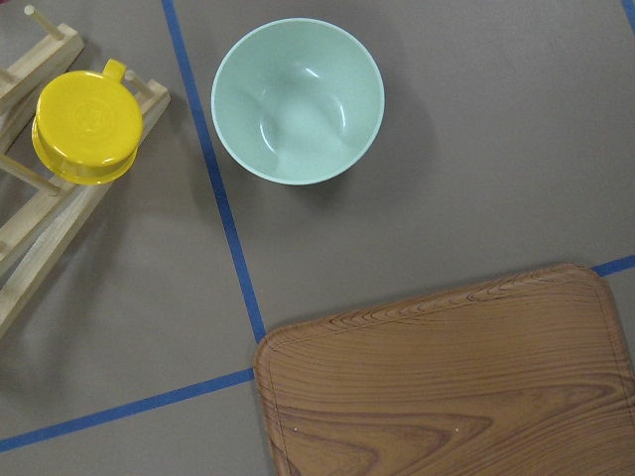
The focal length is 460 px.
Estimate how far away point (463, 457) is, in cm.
36.3
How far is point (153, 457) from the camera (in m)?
0.381
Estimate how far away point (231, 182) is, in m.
0.409
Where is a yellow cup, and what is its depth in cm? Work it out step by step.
Location: (86, 129)
Edges: (69, 73), (103, 183)
Apparent span = √((103 - 69)² + (183 - 73)²) = 115 px
Physical span ≈ 7.8 cm
Distance from the camera = focal length · physical span / apparent span = 460 · 7.8 / 115 = 31.2 cm
